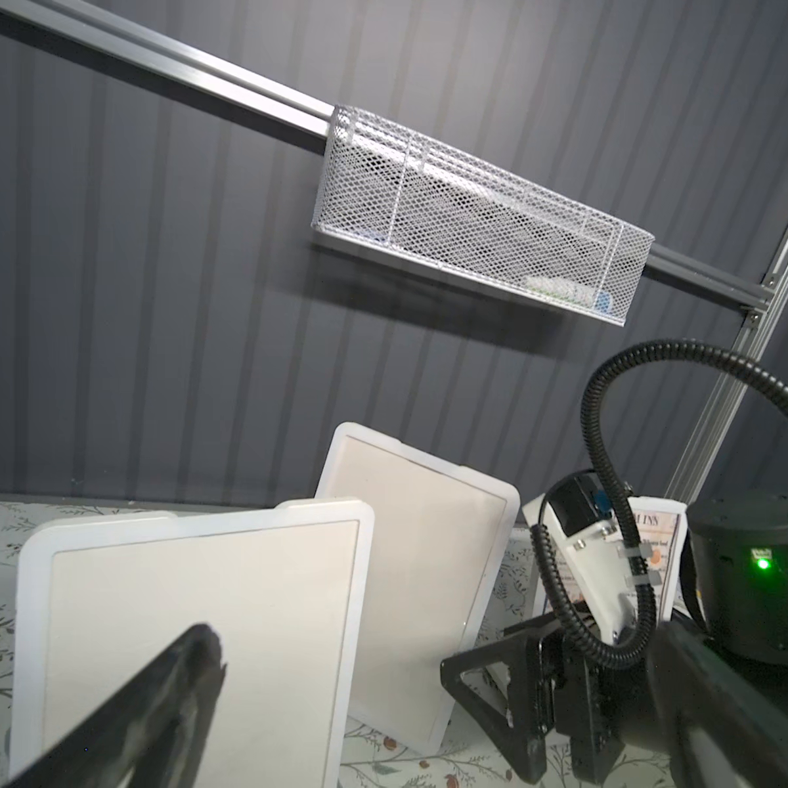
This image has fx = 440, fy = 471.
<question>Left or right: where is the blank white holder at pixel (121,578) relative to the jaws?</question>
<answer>left</answer>
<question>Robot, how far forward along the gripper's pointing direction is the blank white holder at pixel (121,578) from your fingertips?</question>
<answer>0.079m</answer>
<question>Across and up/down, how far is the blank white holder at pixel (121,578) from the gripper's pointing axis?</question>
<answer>left by 0.138m, then down by 0.071m</answer>
